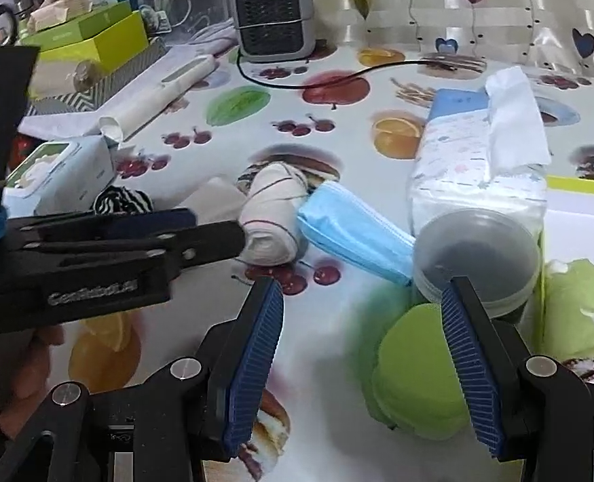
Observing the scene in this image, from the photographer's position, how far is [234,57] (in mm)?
623

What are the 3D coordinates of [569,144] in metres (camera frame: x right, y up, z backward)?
(0.261, 0.088, -0.334)

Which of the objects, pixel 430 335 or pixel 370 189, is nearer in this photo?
pixel 430 335

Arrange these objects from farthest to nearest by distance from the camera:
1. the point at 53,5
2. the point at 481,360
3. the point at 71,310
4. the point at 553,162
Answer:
the point at 53,5 → the point at 553,162 → the point at 71,310 → the point at 481,360

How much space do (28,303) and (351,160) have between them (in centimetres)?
30.7

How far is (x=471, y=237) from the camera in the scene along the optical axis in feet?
0.690

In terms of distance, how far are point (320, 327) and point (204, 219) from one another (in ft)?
0.418

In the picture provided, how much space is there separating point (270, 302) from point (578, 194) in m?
0.266

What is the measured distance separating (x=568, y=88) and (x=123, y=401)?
1.737ft

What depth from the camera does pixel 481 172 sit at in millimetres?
229

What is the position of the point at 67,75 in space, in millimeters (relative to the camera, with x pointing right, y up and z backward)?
(-383, 248, -566)

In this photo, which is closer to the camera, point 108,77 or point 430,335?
point 430,335

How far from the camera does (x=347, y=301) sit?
0.271 m

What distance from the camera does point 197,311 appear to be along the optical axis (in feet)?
0.939

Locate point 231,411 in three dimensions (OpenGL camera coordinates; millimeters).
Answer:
(-13, -32, -74)

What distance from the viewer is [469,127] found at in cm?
26.1

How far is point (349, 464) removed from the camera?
7.77 inches

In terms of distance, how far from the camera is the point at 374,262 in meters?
0.255

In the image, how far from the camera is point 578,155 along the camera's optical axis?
32.0 cm

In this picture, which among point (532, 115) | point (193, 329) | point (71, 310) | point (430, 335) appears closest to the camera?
point (71, 310)

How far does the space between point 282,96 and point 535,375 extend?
0.473m

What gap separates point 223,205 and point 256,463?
7.83 inches

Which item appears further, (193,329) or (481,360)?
(193,329)
